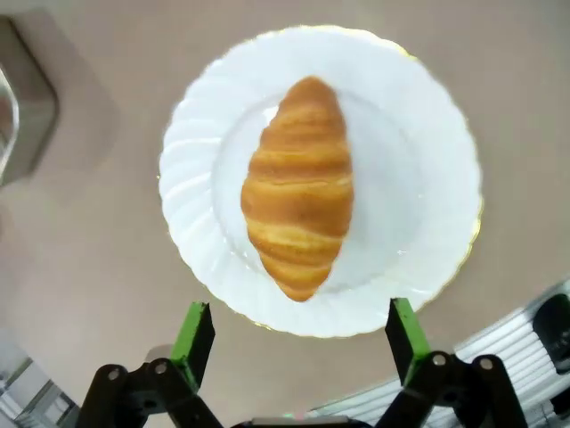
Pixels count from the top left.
open gripper how much for the croissant? A rough figure will do. Don't use digits.
Six centimetres
Work out how far the white scalloped plate is from the camera's viewpoint. A rough figure will do. Don't use digits.
Nineteen centimetres
What depth does the camera see the croissant at? A rough figure will do. Don't use digits.
Seventeen centimetres
How long is the croissant, as best you can tell? A rough figure will do. Don't use digits.
Twelve centimetres
